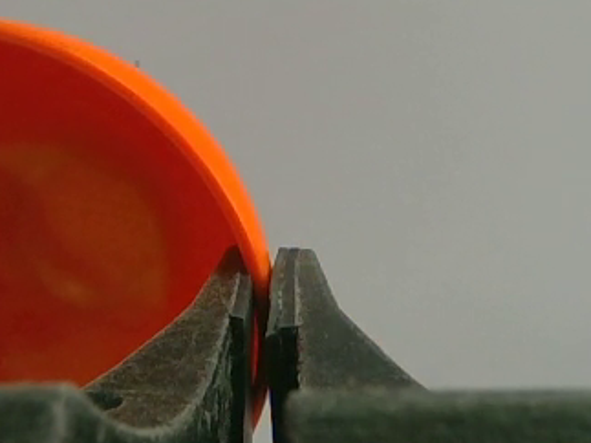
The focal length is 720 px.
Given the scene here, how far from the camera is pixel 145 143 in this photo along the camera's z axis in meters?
0.164

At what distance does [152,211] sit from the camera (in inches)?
6.93

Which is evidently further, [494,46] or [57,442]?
[494,46]

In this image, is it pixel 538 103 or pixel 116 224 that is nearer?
pixel 116 224

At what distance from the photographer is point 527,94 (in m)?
0.525

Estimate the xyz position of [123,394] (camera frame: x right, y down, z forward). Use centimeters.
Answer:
(-1.8, 1.8, 7.6)

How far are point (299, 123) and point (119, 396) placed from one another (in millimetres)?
431

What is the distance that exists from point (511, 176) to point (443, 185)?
0.180 feet

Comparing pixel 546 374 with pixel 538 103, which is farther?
pixel 546 374

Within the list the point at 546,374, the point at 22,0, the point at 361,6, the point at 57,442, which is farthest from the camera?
the point at 546,374

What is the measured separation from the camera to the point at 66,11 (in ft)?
1.441

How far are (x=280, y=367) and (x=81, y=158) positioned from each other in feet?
0.334

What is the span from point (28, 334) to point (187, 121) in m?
0.084

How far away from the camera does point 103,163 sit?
0.565 ft

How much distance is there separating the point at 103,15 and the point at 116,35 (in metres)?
0.015

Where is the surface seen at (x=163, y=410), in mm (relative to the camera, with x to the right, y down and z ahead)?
(-12, 18, 69)

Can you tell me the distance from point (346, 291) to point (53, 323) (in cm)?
38.2

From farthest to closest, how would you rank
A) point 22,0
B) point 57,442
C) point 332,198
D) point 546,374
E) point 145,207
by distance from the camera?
point 546,374
point 332,198
point 22,0
point 145,207
point 57,442

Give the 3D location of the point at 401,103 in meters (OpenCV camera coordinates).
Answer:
(0.075, -0.084, 0.507)

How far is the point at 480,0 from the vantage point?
0.492m

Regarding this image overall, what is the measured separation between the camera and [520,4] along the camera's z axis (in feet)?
1.634

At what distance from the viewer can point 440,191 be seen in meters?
0.538

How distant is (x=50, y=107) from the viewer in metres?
0.158
